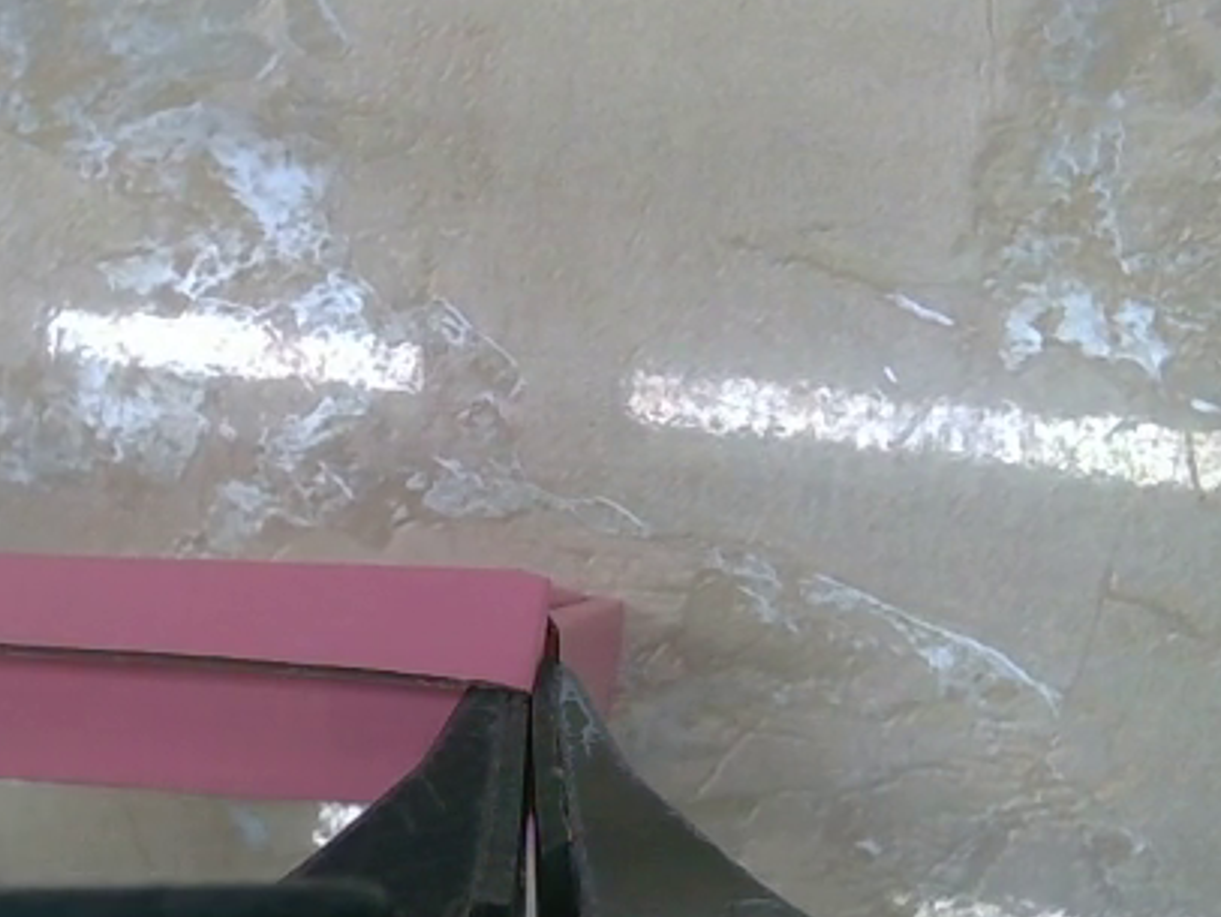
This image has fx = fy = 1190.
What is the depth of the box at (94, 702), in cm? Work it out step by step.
Actual size: about 3.2 cm
Edges: (92, 787), (100, 561)
Size in pixels = sqrt((100 - 92)^2 + (787 - 561)^2) = 226 px
Distance = focal length * actual size / size in pixels = 1190 * 3.2 / 226 = 16.8 cm
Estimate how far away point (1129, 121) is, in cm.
21.8
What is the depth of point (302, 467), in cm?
24.1
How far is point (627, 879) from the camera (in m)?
0.082
